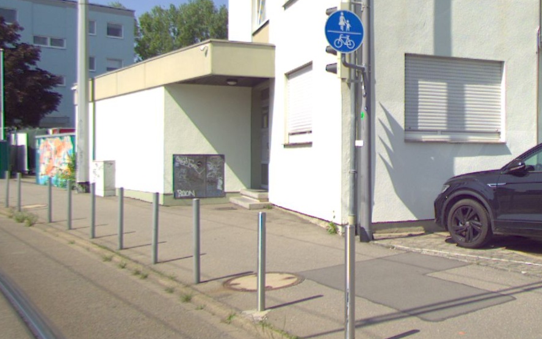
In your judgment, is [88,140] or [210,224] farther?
[88,140]

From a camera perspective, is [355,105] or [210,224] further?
[210,224]

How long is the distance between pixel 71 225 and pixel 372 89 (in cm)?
674

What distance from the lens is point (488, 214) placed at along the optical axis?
784 cm

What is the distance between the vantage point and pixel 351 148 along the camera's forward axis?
369 inches

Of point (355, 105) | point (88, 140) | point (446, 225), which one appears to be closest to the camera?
point (446, 225)

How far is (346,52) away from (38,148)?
20.9 metres

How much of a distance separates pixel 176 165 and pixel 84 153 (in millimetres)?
5689

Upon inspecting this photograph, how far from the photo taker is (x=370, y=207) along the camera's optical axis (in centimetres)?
957

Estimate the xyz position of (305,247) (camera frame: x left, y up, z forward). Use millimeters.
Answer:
(-501, -1061, 8606)

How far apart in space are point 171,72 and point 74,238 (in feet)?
16.8

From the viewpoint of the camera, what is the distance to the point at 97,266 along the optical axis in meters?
8.66

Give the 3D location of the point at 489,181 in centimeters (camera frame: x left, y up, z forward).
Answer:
(-291, -16, 778)

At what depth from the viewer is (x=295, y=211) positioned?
39.7ft

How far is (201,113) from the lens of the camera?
1567 cm

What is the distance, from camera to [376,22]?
948 centimetres

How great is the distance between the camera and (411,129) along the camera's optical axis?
32.4ft

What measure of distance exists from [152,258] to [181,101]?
25.3 feet

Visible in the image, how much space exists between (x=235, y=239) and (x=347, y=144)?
225cm

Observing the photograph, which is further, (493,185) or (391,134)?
(391,134)

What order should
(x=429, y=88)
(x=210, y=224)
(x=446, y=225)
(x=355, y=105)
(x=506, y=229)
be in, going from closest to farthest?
(x=506, y=229) < (x=446, y=225) < (x=355, y=105) < (x=429, y=88) < (x=210, y=224)

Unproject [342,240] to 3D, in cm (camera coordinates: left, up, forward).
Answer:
(-106, -103, 900)

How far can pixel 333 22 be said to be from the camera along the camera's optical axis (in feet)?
27.6
